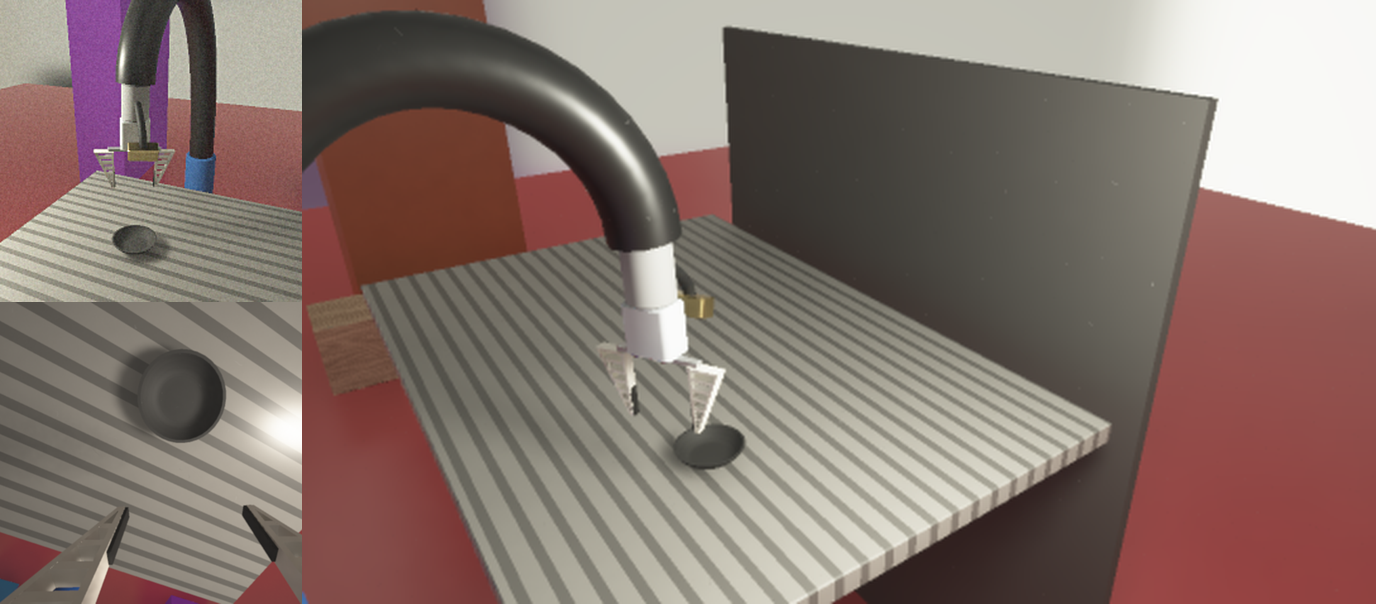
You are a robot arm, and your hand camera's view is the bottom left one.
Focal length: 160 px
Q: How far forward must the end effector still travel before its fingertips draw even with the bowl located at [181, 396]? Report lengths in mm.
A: about 87 mm
